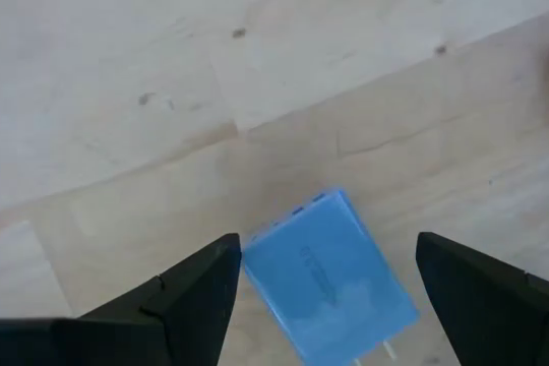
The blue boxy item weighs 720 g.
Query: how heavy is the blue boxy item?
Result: 720 g
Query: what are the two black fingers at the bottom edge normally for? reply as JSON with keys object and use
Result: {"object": "black fingers", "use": "grasping and holding items"}
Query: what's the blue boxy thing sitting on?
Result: The blue boxy thing is on a pale wooden surface.
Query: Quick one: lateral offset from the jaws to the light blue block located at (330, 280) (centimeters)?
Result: 0.1 cm right
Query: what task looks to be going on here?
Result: It looks like a pick or place of the blue boxy item, with the jaws open on either side of it.
